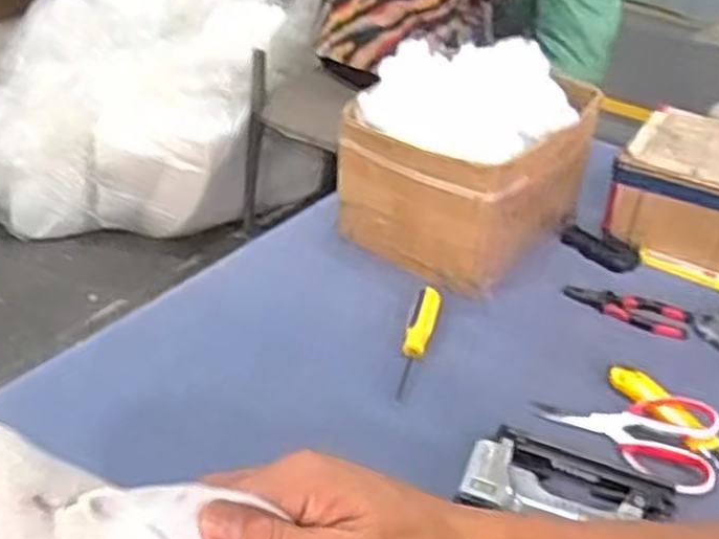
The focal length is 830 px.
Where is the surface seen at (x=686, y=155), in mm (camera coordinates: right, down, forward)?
(451, -158, 1162)

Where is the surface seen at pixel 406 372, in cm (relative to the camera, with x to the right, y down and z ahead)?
(5.5, 12.0, 96.4)

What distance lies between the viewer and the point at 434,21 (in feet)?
7.34

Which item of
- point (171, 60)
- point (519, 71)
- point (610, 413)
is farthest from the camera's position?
point (171, 60)

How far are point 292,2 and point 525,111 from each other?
184.5 centimetres

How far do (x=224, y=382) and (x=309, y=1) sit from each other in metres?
1.99

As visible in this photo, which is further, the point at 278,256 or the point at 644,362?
the point at 278,256

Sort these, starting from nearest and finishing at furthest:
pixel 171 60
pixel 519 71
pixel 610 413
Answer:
pixel 610 413 < pixel 519 71 < pixel 171 60

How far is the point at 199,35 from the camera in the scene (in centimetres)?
233.2

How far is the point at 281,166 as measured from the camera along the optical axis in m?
2.64

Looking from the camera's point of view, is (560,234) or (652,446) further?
(560,234)

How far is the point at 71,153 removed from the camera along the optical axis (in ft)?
7.45

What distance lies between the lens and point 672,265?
3.796 ft

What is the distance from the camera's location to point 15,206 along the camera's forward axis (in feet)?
7.83

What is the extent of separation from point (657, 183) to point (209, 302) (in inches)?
24.48

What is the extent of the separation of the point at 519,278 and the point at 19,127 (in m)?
1.72

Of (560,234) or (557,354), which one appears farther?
(560,234)

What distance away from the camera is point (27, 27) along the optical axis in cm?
251.7

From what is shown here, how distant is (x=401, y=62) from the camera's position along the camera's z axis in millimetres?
1172

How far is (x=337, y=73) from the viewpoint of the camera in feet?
8.03

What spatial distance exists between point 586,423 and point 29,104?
1965 millimetres

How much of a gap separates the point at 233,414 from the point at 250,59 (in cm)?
157.1

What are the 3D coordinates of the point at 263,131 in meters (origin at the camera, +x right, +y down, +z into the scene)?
(-0.290, -0.416, 2.477)
